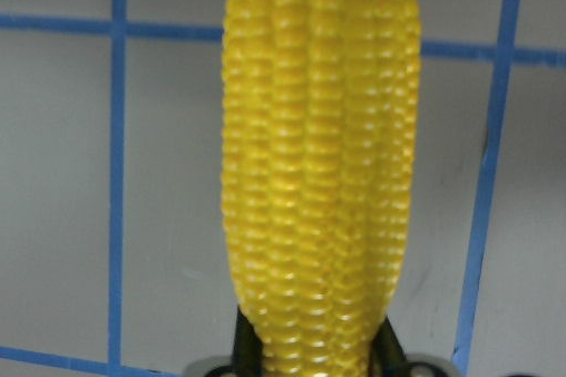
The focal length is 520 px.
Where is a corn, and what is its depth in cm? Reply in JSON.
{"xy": [321, 39], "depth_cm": 12.4}
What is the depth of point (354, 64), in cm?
12.5
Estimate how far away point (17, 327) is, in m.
0.373
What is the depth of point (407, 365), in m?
0.117
